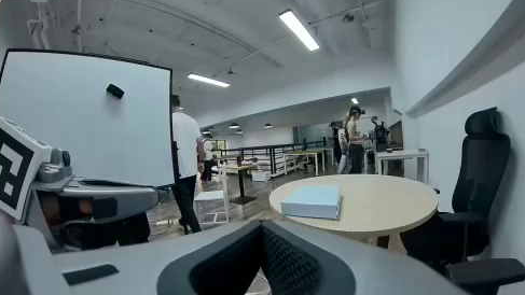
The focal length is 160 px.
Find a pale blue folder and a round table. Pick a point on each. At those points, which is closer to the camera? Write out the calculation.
Pale blue folder: at (312, 202), depth ≈ 64.8 cm
Round table: at (397, 193), depth ≈ 72.7 cm
Comparison: 64.8 < 72.7
Closer: pale blue folder
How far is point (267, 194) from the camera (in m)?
3.427
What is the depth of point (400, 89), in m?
2.710
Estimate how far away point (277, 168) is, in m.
5.423
